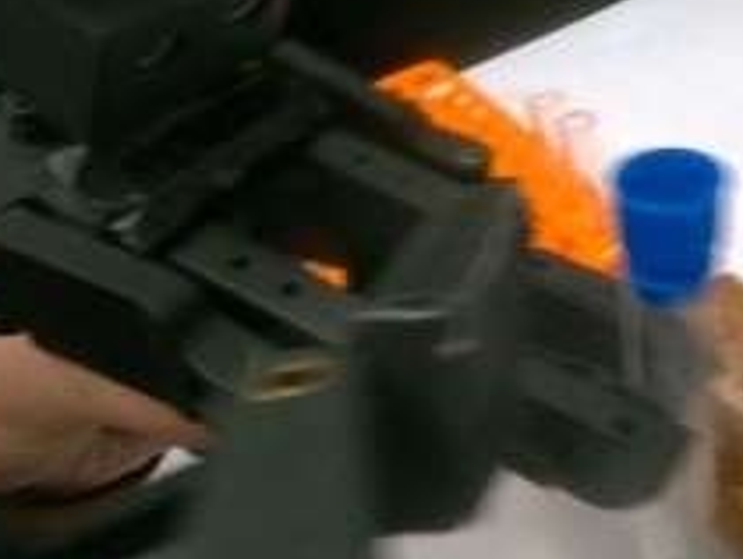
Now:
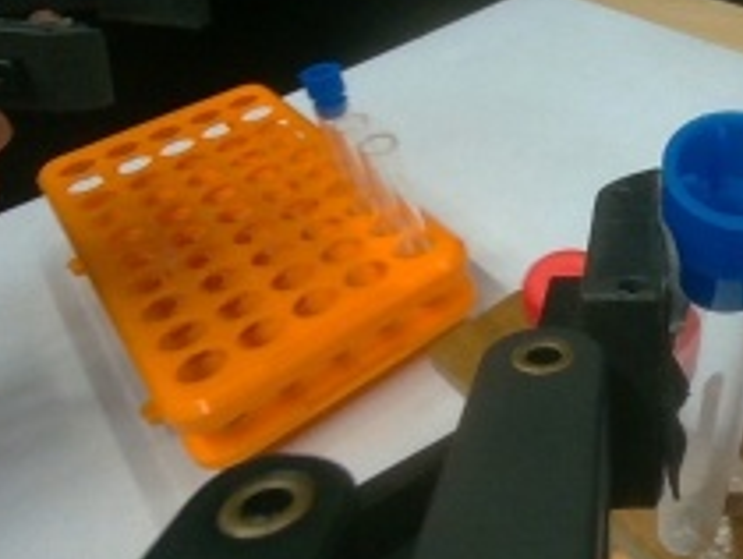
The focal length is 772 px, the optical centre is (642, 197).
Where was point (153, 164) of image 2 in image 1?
hidden
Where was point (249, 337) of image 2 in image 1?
hidden
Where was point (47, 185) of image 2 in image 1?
hidden
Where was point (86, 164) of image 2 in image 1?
hidden
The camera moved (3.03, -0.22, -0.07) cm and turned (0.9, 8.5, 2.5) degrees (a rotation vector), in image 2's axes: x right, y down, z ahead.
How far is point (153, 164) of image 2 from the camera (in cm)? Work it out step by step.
In image 1: hidden, so can't triangulate
Depth by eye: about 40.2 cm
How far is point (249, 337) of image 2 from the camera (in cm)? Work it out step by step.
In image 1: hidden, so can't triangulate
Depth by eye: about 29.5 cm
